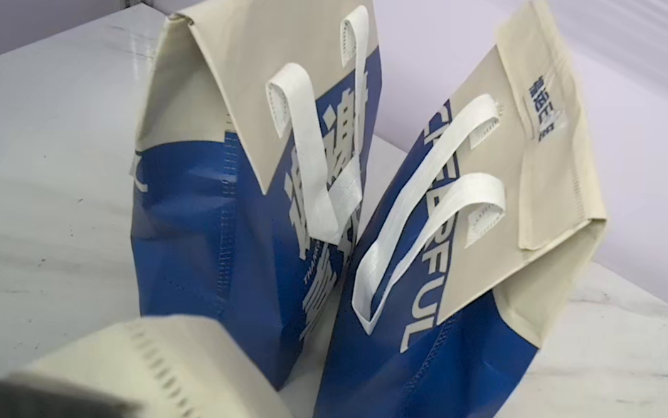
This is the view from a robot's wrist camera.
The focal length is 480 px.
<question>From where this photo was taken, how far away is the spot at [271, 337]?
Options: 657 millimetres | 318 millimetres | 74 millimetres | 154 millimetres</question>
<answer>318 millimetres</answer>
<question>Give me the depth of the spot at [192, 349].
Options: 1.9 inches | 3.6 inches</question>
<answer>3.6 inches</answer>
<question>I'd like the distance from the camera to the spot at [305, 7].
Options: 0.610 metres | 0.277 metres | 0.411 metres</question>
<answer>0.277 metres</answer>
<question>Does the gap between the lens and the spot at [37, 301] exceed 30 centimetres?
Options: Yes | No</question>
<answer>Yes</answer>
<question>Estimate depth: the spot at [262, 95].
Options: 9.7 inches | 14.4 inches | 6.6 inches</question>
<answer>9.7 inches</answer>
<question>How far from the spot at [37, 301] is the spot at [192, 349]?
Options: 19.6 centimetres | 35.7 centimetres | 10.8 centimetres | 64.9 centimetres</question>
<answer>35.7 centimetres</answer>
